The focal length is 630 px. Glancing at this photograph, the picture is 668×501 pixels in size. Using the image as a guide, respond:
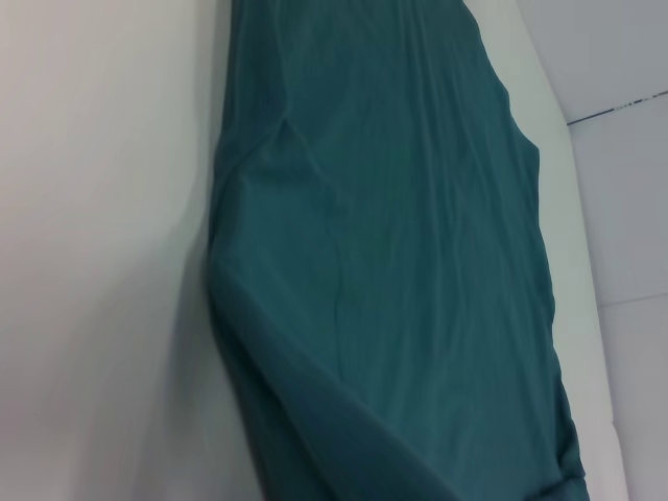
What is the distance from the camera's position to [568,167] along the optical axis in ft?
3.537

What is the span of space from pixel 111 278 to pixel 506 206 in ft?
1.651

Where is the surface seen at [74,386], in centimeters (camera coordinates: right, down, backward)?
(-6.7, 3.5, -17.0)

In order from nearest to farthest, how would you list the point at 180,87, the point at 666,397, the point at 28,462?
the point at 28,462, the point at 180,87, the point at 666,397

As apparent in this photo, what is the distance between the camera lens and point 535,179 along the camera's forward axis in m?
0.748

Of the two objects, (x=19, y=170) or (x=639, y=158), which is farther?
(x=639, y=158)

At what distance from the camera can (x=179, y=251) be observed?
21.6 centimetres

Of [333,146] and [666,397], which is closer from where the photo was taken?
[333,146]

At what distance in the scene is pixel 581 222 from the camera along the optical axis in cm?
106.4

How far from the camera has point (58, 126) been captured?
18.5 centimetres

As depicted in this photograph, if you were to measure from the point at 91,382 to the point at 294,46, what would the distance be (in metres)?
0.198

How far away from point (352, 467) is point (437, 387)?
0.510 feet

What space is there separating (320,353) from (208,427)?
0.241ft

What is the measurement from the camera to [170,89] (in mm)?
233

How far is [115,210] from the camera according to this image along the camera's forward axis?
0.643 feet

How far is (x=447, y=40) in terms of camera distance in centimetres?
57.7

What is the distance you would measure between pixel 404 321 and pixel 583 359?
542 millimetres

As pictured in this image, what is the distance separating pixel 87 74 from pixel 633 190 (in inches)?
41.18

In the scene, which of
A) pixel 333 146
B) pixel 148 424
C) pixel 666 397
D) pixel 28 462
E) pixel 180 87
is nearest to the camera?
pixel 28 462

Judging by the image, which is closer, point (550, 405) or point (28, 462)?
point (28, 462)

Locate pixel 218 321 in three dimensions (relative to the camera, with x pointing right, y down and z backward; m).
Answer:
(-0.038, 0.023, -0.223)

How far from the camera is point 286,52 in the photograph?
0.986 feet

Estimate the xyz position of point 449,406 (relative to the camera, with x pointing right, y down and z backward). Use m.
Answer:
(0.073, 0.091, -0.382)
